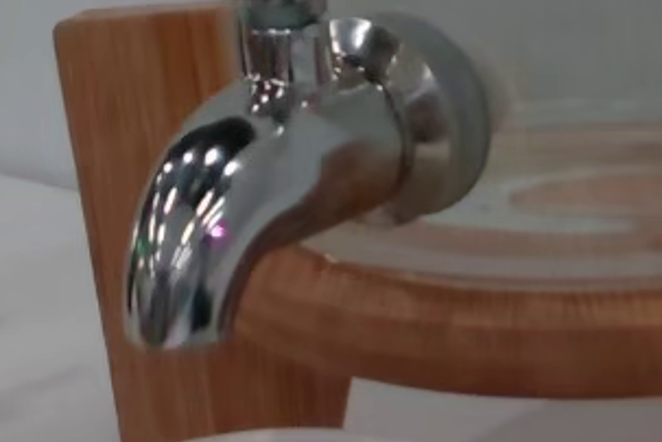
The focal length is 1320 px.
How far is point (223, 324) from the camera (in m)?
0.175
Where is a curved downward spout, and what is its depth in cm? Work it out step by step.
Pixel: (254, 178)
Opposite edges: (125, 299), (374, 85)
Span in the image = √((374 − 125)² + (299 − 85)²) = 328 px
Physical span ≈ 4.7 cm
Depth = focal length × physical span / span in the image = 1320 × 4.7 / 328 = 18.9 cm
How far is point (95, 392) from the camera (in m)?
0.433
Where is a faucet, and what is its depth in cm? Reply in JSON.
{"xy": [357, 117], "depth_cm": 19.0}
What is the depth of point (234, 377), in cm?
27.0
